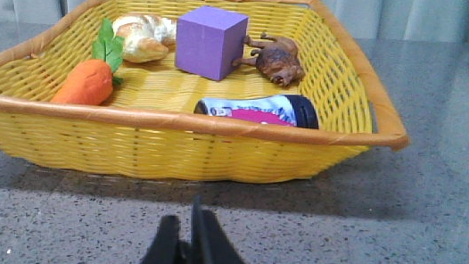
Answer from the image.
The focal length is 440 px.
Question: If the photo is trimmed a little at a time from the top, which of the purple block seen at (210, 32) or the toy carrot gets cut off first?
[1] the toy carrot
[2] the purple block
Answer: 2

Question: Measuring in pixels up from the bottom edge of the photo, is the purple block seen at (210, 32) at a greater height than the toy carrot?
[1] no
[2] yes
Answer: 2

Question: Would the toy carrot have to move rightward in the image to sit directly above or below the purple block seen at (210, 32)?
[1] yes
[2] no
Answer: 1

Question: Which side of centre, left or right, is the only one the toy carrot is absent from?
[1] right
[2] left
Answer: 1

